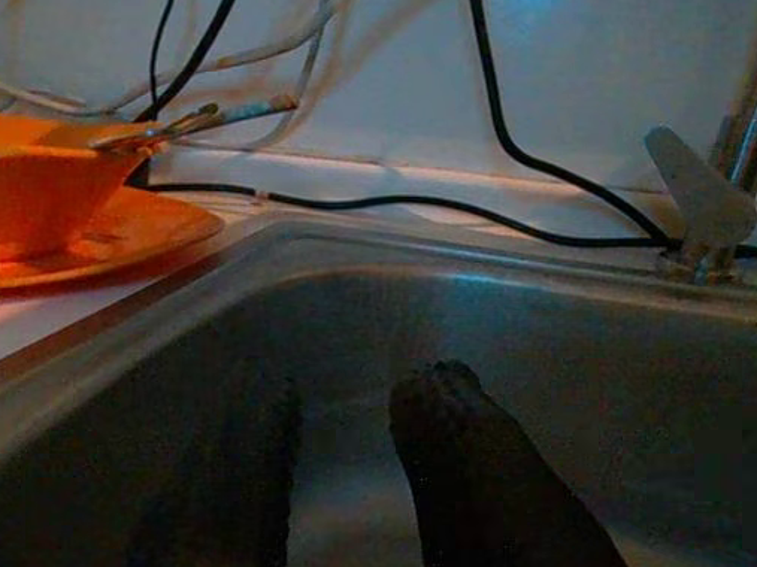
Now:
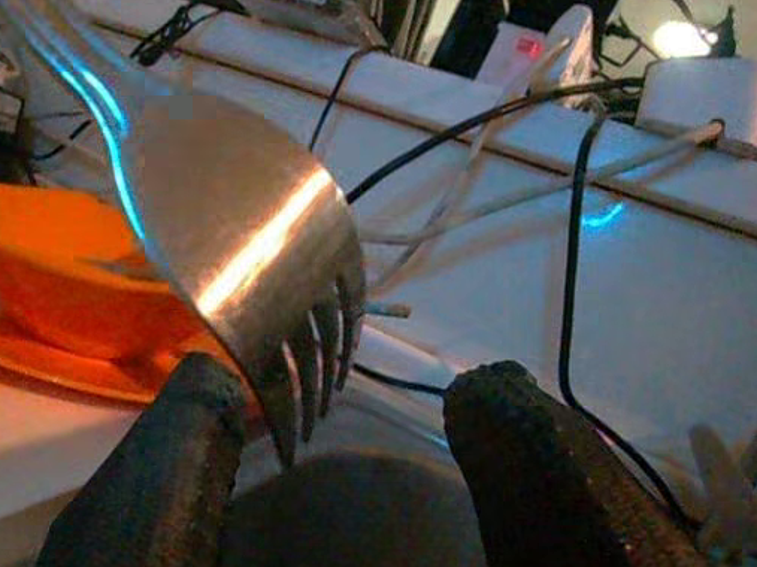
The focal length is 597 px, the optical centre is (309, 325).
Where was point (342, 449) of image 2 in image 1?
[290, 277]
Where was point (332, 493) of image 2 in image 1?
[292, 322]
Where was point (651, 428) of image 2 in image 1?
[615, 160]
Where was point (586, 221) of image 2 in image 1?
out of view
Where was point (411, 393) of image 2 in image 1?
[363, 209]
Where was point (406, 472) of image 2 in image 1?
[366, 281]
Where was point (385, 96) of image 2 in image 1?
out of view
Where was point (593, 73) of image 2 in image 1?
out of view
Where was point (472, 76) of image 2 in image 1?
out of view
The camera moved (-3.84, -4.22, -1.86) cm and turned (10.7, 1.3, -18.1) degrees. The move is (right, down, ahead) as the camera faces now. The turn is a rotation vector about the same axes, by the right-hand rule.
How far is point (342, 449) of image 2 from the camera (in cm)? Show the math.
Same point in image 1: (290, 277)
Lens distortion: small
Without the rotation = (290, 277) rotated by (-10.7, -1.3, 18.1) degrees = (275, 381)
Shift in y = 381 - 449 = -68 px
Pixels from centre = 381 - 325 = 56 px
Depth = (focal length * move down - pixels from centre * move ahead) / shift = (597 * (-4.22) - 56 * (-1.86)) / (-68) = (-2519.34 - (-104.16)) / (-68) = -2415.18 / (-68) = 35.5 cm
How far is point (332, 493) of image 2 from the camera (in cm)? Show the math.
Same point in image 1: (292, 322)
Lens distortion: small
Without the rotation = (292, 322) rotated by (-10.7, -1.3, 18.1) degrees = (262, 425)
Shift in x = 262 - 332 = -70 px
Pixels from centre = 262 - 309 = -47 px
Depth = (focal length * move right - pixels from centre * move ahead) / shift = (597 * (-3.84) - (-47) * (-1.86)) / (-70) = (-2292.48 - 87.42) / (-70) = -2379.9 / (-70) = 34.0 cm
